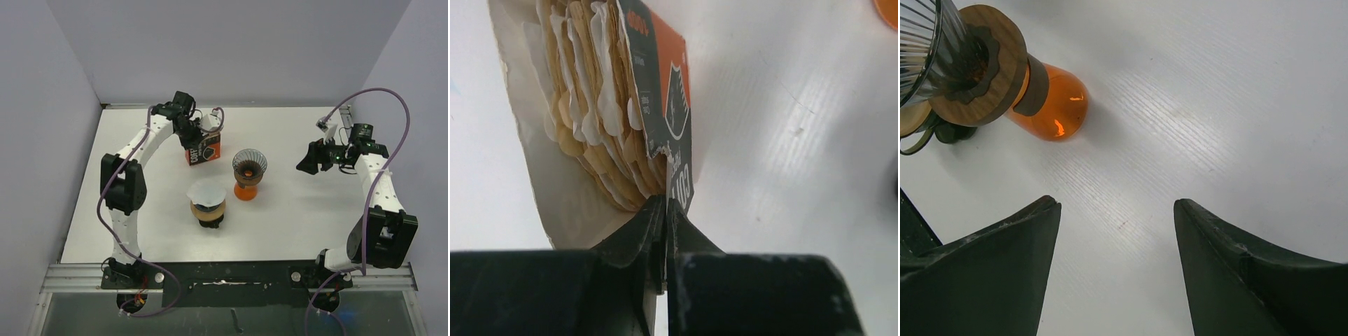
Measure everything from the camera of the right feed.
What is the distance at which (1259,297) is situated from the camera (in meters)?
0.061

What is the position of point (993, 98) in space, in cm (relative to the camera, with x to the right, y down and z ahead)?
(-10.1, -5.4, 21.8)

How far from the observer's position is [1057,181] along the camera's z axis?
354 millimetres

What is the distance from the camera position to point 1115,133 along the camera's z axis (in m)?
0.335

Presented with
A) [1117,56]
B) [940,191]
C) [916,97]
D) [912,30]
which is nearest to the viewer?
[916,97]

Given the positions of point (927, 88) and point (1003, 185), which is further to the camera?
point (1003, 185)

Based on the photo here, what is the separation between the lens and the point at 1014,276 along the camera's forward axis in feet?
0.293

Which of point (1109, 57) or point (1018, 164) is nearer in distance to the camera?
point (1109, 57)

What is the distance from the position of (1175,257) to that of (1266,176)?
0.125m

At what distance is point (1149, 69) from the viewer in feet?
1.074

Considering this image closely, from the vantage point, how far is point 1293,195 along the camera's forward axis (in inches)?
10.74

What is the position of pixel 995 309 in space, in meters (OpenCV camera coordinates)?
(-0.035, 0.038, 0.076)

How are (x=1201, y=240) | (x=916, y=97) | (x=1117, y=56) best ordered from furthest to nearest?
(x=1117, y=56) > (x=916, y=97) > (x=1201, y=240)

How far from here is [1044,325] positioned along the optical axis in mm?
347

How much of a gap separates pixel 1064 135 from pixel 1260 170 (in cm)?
21.9

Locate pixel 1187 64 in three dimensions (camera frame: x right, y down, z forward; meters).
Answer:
(0.070, -0.114, 0.314)

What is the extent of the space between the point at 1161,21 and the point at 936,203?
1.320 feet

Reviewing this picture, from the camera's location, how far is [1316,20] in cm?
27.8

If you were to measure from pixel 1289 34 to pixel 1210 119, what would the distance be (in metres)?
0.113

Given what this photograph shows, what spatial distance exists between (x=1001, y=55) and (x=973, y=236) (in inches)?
6.87

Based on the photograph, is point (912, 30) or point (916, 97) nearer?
point (916, 97)

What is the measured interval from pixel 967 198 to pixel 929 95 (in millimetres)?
254

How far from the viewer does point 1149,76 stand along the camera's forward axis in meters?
0.327
